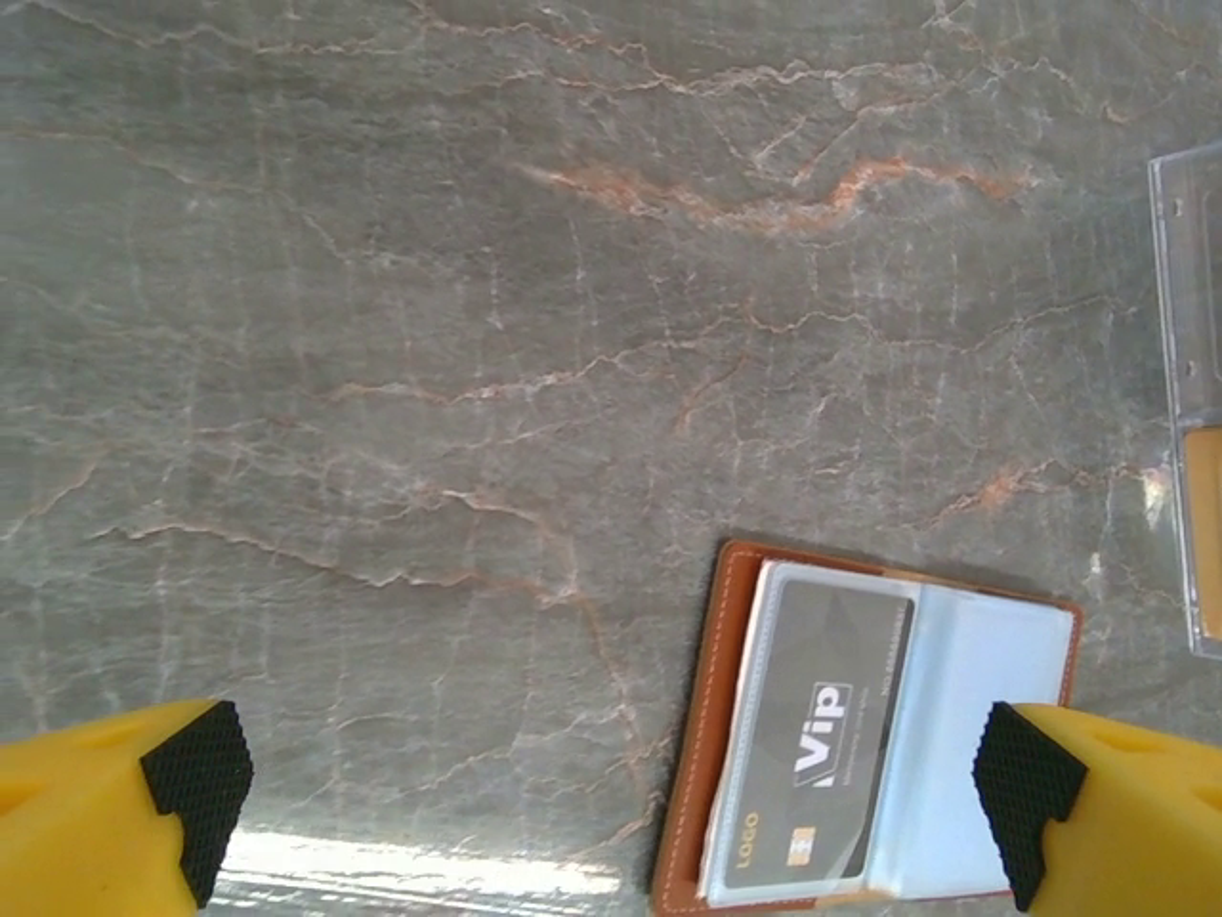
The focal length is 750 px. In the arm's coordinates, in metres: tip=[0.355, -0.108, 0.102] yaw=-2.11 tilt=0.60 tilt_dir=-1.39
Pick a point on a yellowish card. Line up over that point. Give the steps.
Yellowish card: at (1203, 545)
Spot straight below the gripper: (436, 588)
Offset right in the picture ≈ 0.295 m
Offset up in the picture ≈ -0.017 m (measured in the arm's xy plane; from this camera angle, the point appears above the landing spot)
Picture right, in the arm's axes = (cos(yaw), sin(yaw)) = (cos(-2.11), sin(-2.11)) = (-0.513, -0.858)
Picture up, in the arm's axes = (-sin(yaw), cos(yaw)) = (0.858, -0.513)
Move = offset right × picture right + offset up × picture up = 0.295 × (-0.513, -0.858) + (-0.017) × (0.858, -0.513) = (-0.166, -0.244) m
New position = tip + move = (0.355, -0.108) + (-0.166, -0.244) = (0.189, -0.352) m
Length of the move = √((-0.166)² + (-0.244)²) = 0.295 m
Lined up already (within 0.02 m)? 0.295 ≥ 0.02, so no
